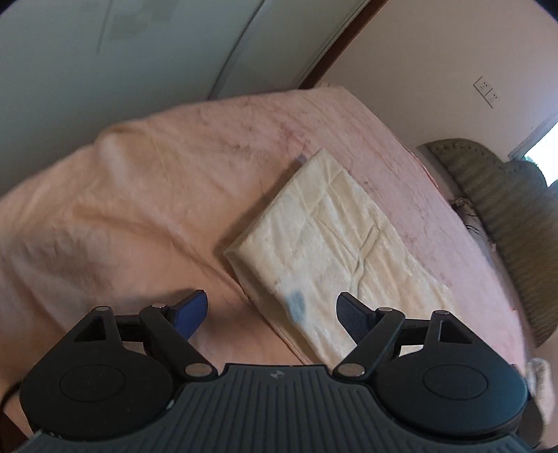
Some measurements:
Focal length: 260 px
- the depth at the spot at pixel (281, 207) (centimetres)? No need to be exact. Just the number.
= 21
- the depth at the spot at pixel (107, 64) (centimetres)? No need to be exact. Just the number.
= 35
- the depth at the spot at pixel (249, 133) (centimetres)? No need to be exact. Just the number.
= 27
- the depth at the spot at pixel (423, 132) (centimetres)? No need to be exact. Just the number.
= 122
